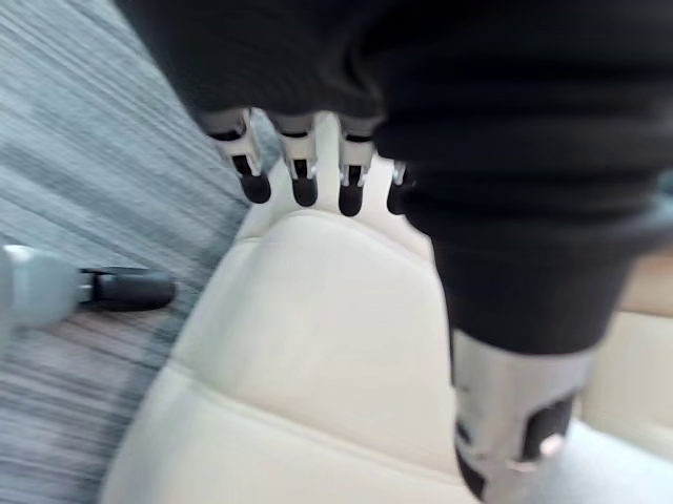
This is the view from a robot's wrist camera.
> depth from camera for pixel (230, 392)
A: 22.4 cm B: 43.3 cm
A: 22.4 cm
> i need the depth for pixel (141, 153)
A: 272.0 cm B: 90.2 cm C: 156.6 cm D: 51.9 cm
D: 51.9 cm
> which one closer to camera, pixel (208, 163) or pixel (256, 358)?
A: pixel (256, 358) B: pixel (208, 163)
A: pixel (256, 358)
